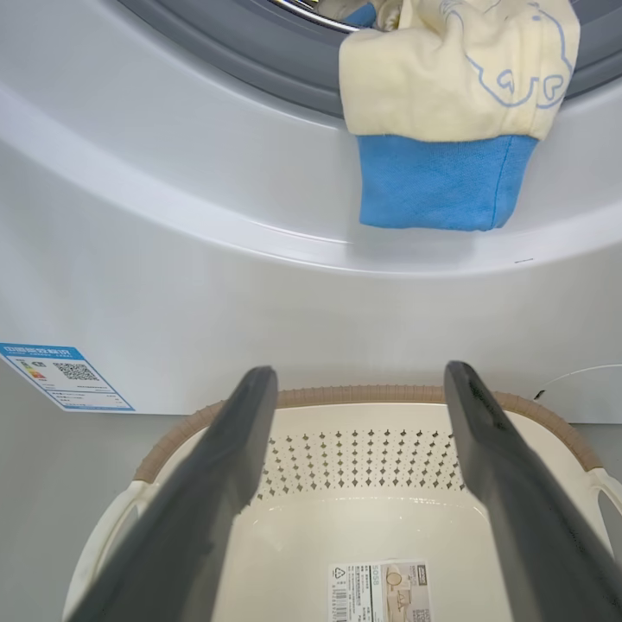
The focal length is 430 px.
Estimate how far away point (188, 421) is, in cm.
27.4
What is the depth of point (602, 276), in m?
0.241
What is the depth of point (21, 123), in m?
0.182
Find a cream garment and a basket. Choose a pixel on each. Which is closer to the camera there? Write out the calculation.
Cream garment: pixel (456, 79), depth: about 15.7 cm
Basket: pixel (360, 502), depth: about 36.5 cm
Compare the depths: 15.7 < 36.5
Closer: cream garment
